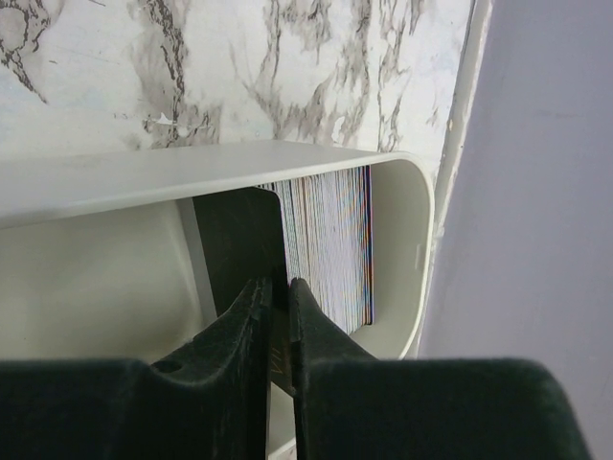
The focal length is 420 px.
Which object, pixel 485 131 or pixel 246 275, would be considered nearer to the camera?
pixel 246 275

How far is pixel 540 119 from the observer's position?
325 millimetres

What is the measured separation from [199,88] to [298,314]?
0.119m

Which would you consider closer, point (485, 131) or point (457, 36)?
point (457, 36)

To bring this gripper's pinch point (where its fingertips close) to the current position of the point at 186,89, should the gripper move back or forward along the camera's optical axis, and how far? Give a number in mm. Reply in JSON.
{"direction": "forward", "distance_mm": 25}

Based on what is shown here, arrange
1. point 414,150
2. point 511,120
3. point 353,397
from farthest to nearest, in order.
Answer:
1. point 511,120
2. point 414,150
3. point 353,397

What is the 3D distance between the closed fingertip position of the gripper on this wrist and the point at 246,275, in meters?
0.019

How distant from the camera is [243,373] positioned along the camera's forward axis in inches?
2.83

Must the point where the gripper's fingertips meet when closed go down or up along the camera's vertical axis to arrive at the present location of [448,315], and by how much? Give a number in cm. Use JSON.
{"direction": "down", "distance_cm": 6.0}

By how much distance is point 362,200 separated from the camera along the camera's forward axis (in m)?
0.185

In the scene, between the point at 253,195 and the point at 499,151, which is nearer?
the point at 253,195

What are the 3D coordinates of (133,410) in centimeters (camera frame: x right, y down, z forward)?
(-1.4, 1.5, 3.3)

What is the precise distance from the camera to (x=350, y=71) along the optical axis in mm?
241

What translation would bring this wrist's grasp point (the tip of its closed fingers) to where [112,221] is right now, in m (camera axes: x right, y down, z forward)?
(-0.068, -0.023, 0.013)

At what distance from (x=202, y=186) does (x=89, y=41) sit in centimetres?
8.0

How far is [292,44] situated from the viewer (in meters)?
0.208

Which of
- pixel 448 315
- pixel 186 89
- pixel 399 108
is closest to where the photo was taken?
pixel 186 89

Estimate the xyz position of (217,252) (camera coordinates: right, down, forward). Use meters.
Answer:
(-0.037, 0.009, 0.172)

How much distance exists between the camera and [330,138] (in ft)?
0.799

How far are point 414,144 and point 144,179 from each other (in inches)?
9.22

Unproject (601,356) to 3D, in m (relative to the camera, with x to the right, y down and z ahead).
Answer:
(0.211, 0.091, 0.298)

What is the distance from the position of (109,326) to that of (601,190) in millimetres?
325

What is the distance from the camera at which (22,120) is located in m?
0.136

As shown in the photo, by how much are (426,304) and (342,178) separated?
0.270 metres

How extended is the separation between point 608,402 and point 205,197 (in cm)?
31.6

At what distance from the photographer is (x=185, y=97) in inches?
6.87

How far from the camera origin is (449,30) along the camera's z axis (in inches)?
11.97
